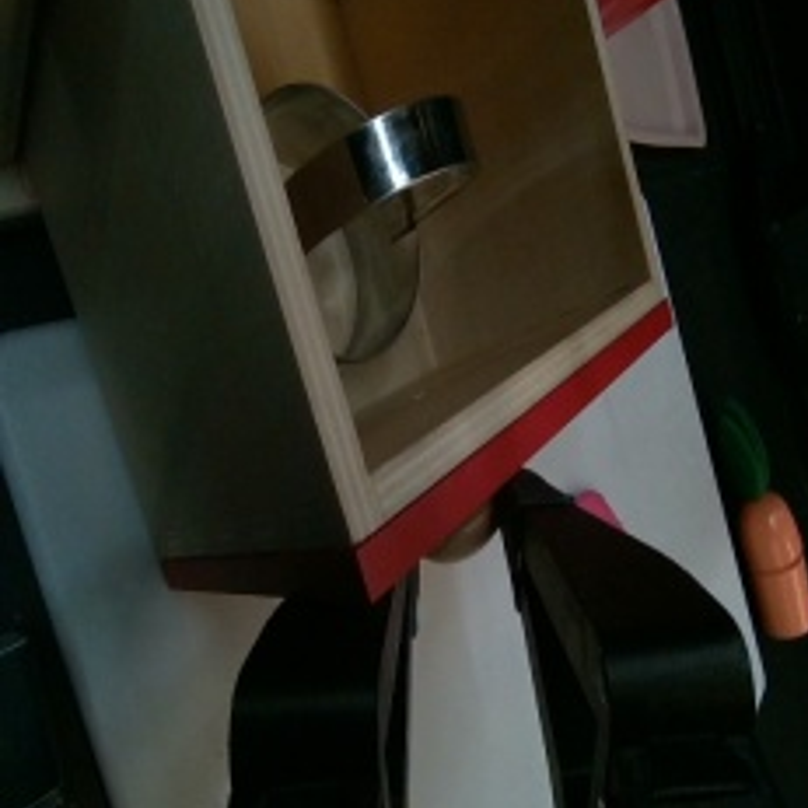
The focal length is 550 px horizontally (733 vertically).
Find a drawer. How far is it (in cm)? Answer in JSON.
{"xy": [264, 459], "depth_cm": 8.0}
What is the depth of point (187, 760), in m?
0.136
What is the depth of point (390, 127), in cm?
10.1
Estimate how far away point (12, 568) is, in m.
0.120
